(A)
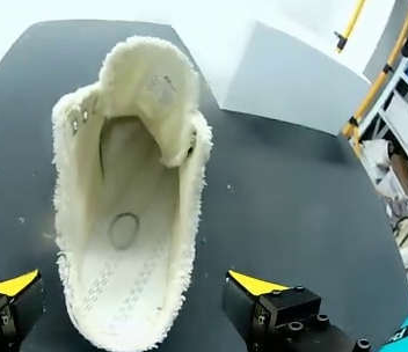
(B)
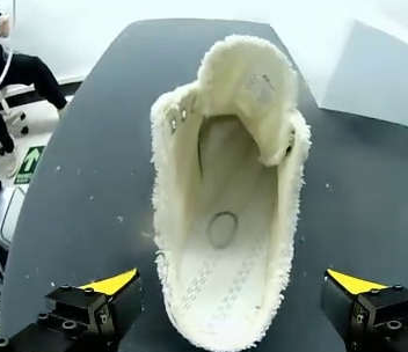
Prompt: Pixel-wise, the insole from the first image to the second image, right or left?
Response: Right

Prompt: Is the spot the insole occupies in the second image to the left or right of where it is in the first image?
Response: Right

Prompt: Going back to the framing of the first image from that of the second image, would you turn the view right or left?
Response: Right

